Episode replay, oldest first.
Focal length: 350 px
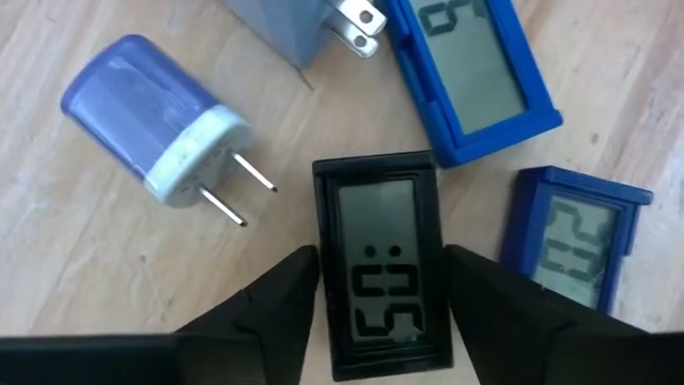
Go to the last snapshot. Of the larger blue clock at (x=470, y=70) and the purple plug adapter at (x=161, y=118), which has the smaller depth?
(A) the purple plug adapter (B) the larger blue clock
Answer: (A)
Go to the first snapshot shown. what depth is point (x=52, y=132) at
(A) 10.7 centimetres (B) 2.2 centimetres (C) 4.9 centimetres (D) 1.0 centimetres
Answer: (A)
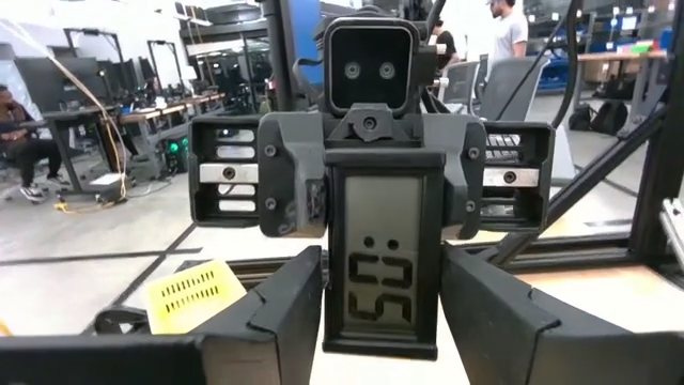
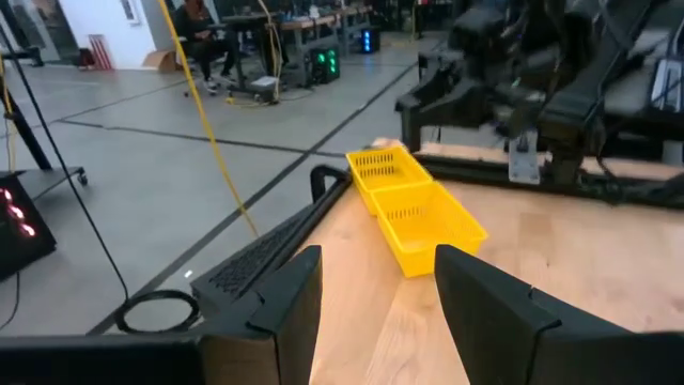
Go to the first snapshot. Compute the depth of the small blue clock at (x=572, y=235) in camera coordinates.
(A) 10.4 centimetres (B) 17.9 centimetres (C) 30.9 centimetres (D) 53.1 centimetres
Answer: (A)
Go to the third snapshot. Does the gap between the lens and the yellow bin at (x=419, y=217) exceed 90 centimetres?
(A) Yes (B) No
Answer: (B)
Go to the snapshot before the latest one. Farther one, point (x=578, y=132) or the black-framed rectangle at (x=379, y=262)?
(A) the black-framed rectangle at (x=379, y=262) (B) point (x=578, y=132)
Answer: (B)
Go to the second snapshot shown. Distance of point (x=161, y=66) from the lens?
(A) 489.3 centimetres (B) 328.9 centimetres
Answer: (A)
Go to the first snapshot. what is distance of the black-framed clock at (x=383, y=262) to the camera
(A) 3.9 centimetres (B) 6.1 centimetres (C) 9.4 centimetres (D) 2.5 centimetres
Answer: (C)
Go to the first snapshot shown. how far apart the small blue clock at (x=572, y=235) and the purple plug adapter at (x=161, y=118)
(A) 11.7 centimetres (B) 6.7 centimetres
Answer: (A)
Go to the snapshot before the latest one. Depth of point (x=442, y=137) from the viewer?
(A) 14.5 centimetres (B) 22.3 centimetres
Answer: (A)
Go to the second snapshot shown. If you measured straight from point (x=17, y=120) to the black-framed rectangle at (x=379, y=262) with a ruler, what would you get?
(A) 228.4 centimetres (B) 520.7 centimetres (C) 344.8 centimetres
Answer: (B)
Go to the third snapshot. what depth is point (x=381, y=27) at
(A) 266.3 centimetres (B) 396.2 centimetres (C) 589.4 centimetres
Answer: (C)
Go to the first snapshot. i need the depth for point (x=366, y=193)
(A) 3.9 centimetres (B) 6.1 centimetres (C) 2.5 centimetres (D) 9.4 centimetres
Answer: (D)
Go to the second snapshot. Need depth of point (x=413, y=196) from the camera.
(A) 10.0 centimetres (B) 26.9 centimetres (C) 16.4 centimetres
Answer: (A)
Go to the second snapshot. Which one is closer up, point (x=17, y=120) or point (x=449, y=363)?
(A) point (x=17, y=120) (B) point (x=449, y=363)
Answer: (B)
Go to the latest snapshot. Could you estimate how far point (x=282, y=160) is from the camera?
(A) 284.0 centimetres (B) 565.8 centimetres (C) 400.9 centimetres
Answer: (A)
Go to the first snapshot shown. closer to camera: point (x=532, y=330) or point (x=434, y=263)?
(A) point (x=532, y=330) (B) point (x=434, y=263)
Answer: (A)
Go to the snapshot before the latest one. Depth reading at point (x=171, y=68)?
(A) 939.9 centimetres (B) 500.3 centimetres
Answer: (B)
